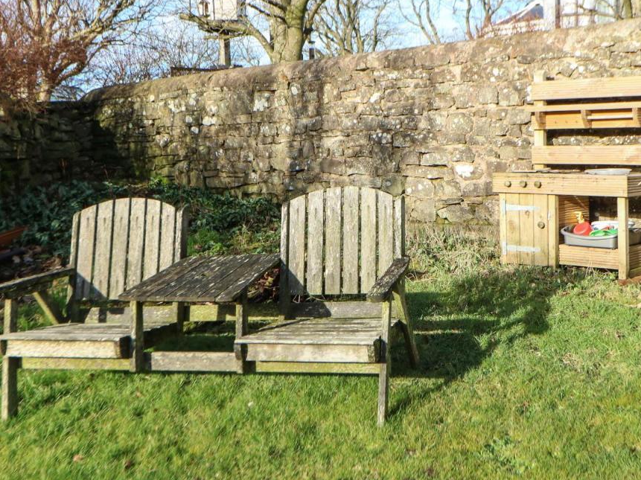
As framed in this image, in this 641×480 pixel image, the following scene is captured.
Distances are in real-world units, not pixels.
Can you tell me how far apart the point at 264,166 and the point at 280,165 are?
215 millimetres

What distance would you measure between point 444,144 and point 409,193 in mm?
599

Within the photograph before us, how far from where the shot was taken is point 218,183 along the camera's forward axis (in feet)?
27.2

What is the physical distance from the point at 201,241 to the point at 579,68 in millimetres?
3659

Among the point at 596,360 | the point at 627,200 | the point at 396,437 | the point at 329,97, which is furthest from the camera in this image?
the point at 329,97

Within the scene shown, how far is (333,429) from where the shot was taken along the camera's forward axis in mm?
3187

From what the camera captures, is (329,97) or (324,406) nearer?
(324,406)

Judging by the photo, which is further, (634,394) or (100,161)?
(100,161)

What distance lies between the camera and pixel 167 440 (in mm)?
3178

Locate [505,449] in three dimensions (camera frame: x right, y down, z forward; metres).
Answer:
(0.76, 0.86, 2.92)

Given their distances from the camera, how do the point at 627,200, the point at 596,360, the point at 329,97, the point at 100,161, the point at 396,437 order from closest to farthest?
the point at 396,437, the point at 596,360, the point at 627,200, the point at 329,97, the point at 100,161

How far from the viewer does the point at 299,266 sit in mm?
3996

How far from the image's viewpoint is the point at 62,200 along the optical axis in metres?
7.69

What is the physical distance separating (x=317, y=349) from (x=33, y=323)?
257 cm

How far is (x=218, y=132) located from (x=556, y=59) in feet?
13.2

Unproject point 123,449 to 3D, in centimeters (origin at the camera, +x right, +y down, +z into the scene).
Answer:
(-84, 89, 312)

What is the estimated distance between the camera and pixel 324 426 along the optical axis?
321 centimetres

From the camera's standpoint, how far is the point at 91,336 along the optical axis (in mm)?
3441

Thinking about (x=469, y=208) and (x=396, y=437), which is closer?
(x=396, y=437)

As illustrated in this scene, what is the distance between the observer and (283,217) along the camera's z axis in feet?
13.3

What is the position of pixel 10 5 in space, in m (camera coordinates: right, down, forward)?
(-3.89, -2.95, 9.11)

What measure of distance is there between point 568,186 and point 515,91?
119 centimetres

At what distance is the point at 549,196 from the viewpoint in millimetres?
5370
